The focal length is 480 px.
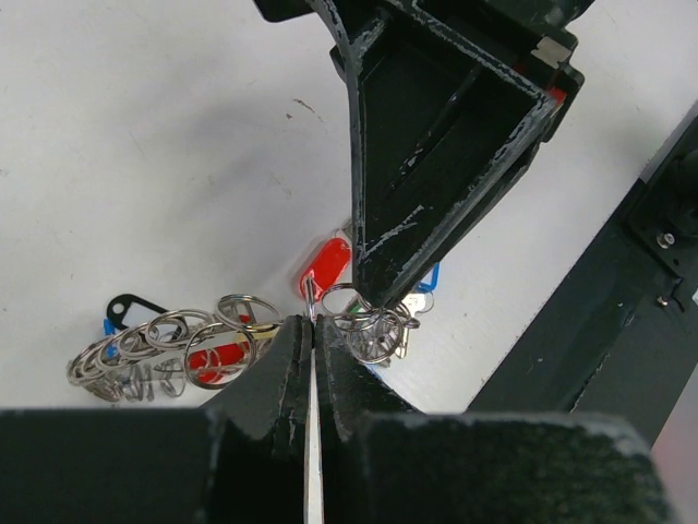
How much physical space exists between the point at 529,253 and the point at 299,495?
0.349 meters

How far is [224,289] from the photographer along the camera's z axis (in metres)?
0.295

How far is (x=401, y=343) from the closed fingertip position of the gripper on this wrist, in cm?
17.3

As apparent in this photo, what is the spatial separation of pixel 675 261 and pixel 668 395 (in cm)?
11.8

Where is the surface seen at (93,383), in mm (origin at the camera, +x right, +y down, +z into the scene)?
(-144, 68, 255)

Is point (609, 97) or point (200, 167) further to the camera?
point (609, 97)

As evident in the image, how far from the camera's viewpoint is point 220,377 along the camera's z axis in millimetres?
279

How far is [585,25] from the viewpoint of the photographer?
0.478 meters

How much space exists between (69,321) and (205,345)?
7.9cm

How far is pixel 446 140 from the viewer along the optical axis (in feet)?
0.497

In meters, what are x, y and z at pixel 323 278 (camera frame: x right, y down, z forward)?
(-0.017, 0.011, 0.314)

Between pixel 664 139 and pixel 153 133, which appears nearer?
pixel 153 133

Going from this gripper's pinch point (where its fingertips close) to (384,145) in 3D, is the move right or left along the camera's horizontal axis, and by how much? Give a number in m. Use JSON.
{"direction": "right", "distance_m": 0.022}

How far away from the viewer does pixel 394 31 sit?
154 millimetres

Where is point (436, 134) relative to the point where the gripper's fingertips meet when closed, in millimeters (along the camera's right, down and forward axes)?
(38, -60, 2)

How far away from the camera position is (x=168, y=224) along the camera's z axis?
0.970ft

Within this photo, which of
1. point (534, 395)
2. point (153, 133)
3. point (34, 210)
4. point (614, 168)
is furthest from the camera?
point (614, 168)

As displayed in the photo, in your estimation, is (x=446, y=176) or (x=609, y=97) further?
(x=609, y=97)

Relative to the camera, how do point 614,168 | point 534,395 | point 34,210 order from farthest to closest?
point 614,168
point 534,395
point 34,210

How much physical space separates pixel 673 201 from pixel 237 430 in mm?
499

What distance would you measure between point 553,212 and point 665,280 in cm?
11.6

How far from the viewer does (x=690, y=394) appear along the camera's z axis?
0.386 meters

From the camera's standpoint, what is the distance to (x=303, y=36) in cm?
37.1

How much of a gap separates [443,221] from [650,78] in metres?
0.461

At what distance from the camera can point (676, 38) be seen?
51.8 cm

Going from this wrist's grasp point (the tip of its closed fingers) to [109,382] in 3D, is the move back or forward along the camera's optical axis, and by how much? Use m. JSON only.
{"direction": "forward", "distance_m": 0.111}

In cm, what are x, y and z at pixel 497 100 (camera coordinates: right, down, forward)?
(4.5, -4.9, 14.6)
